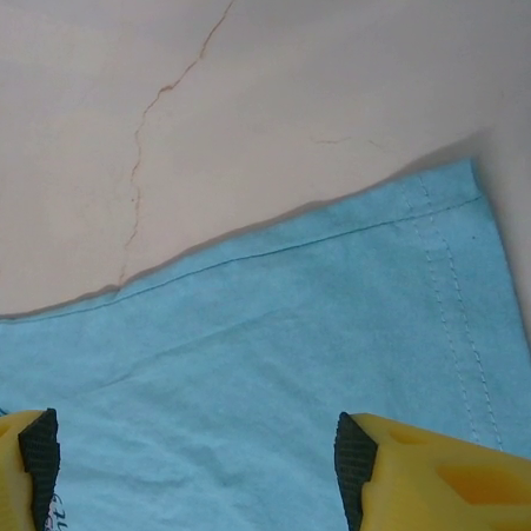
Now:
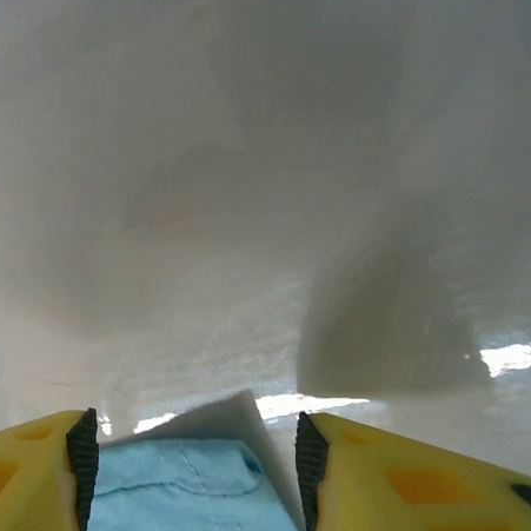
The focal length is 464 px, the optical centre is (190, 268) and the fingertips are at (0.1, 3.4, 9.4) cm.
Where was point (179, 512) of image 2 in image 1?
[400, 252]
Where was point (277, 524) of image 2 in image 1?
[488, 252]
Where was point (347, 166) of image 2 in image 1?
out of view
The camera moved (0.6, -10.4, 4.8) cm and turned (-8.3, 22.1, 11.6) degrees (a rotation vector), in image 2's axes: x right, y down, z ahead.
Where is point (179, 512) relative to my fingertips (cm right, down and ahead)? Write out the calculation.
In image 1: (400, 252)
Lens distortion: small
Corrected for the turn = (400, 252) rotated by (8.3, -22.1, -11.6) degrees = (198, 166)
Parallax in y = 166 - 512 = -346 px
Pixels from centre = 166 - 268 = -102 px
Depth = (focal length * move down - pixels from centre * move ahead) / parallax = (464 * (-10.4) - (-102) * 4.8) / (-346) = (-4825.6 - (-489.6)) / (-346) = -4336 / (-346) = 12.5 cm
Right of the camera = (x - centre x) * depth / focal length = (179 - 190) * 12.5 / 464 = -0.3 cm
Down from the camera = (y - centre y) * depth / focal length = (512 - 268) * 12.5 / 464 = 6.6 cm
Offset = (right, down, depth) - fingertips = (-0.3, 6.6, 12.5) - (0.1, 3.4, 9.4) = (-0.4, 3.2, 3.1) cm
Between the fingers? no
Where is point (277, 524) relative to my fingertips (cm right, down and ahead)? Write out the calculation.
In image 1: (488, 252)
Lens distortion: small
Corrected for the turn = (488, 252) rotated by (8.3, -22.1, -11.6) degrees = (267, 155)
Parallax in y = 155 - 524 = -369 px
Pixels from centre = 155 - 268 = -113 px
Depth = (focal length * move down - pixels from centre * move ahead) / parallax = (464 * (-10.4) - (-113) * 4.8) / (-369) = (-4825.6 - (-542.4)) / (-369) = -4283.2 / (-369) = 11.6 cm
Right of the camera = (x - centre x) * depth / focal length = (277 - 190) * 11.6 / 464 = 2.2 cm
Down from the camera = (y - centre y) * depth / focal length = (524 - 268) * 11.6 / 464 = 6.4 cm
Offset = (right, down, depth) - fingertips = (2.2, 6.4, 11.6) - (0.1, 3.4, 9.4) = (2.1, 3.0, 2.2) cm
Between the fingers? no
